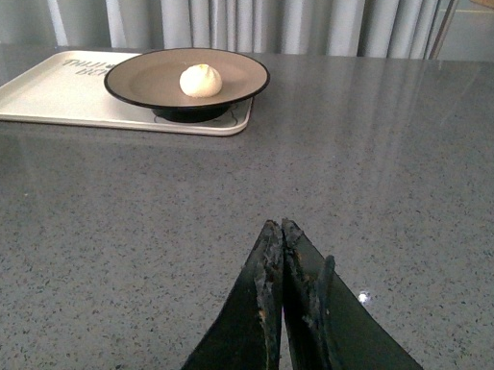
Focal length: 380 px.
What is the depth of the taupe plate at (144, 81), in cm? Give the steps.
Actual size ≈ 22.0 cm
Edges: (105, 80), (268, 80)
Apparent size = 268 - 105 = 163 px
Distance from the camera = focal length × actual size / apparent size = 380 × 22.0 / 163 = 51.3 cm
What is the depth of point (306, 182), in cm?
39.9
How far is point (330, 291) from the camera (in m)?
0.07
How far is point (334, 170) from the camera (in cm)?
41.9
